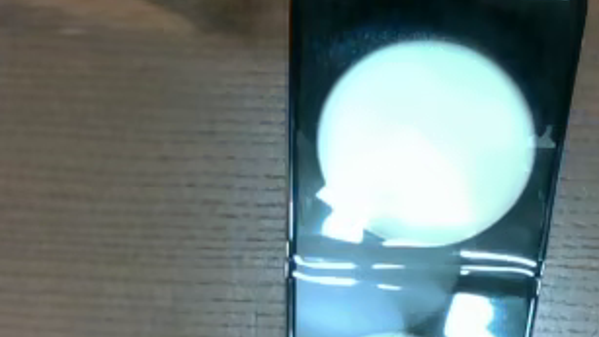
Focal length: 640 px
What's the distance from my viewpoint to pixel (133, 2) in millimeters? Format: JSON
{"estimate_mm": 167}

What is the distance between pixel (240, 213) and pixel (328, 248), measured point to point in millimeters? Format: JSON
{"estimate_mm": 27}

Depth estimate for pixel (38, 34), please. In millimeters, please. Format: JSON
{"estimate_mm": 174}

Give an estimate of the distance between pixel (153, 299) and pixel (92, 67). In millimeters, please. Format: JSON
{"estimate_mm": 69}

Based on this photo, what's the distance between pixel (133, 2) and pixel (88, 36) in millimeters? Format: JSON
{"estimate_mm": 15}

Pixel (92, 67) — depth in millimeters? Format: JSON
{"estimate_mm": 175}

